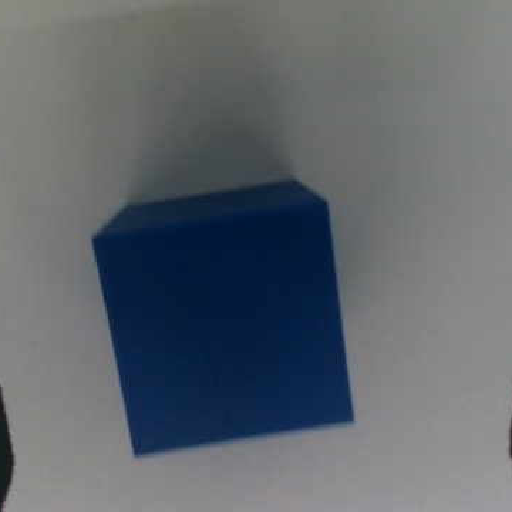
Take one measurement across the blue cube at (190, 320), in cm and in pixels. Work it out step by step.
Actual size ≈ 4.9 cm
Edges: (111, 333), (337, 298)
Size in pixels = sqrt((337 - 111)^2 + (333 - 298)^2) = 229 px
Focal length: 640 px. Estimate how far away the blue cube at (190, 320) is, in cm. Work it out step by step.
Depth = focal length * actual size / size in pixels = 640 * 4.9 / 229 = 13.7 cm
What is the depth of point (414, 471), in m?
0.202
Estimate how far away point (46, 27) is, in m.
0.170
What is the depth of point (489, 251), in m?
0.186
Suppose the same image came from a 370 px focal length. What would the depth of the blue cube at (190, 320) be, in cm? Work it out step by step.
Depth = focal length * actual size / size in pixels = 370 * 4.9 / 229 = 7.9 cm
